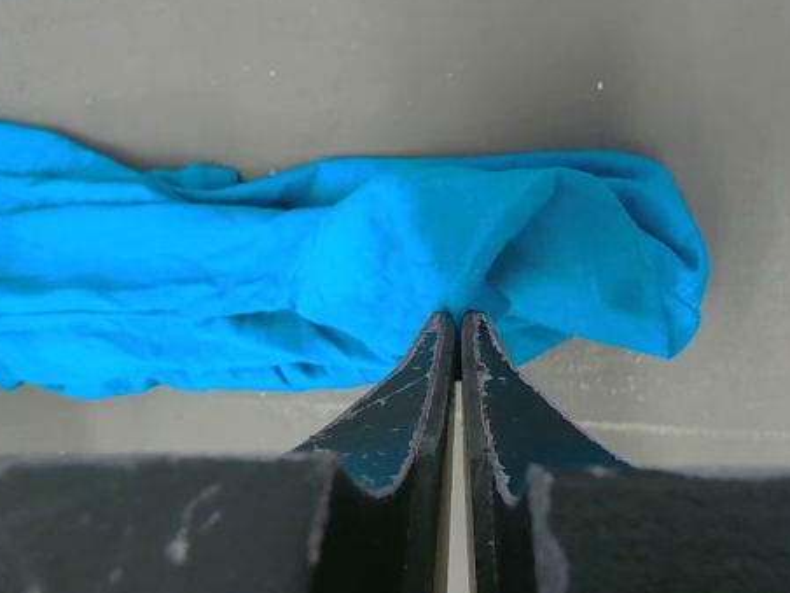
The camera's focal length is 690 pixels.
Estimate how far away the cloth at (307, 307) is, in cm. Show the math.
True span ≈ 10.6 cm
Edge pixels: (303, 389), (315, 163)
Span in the image = √((315 − 303)² + (389 − 163)²) = 226 px
Distance from the camera = focal length × true span / span in the image = 690 × 10.6 / 226 = 32.4 cm
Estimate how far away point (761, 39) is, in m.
0.26
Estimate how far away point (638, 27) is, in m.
0.28
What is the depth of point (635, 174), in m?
0.26
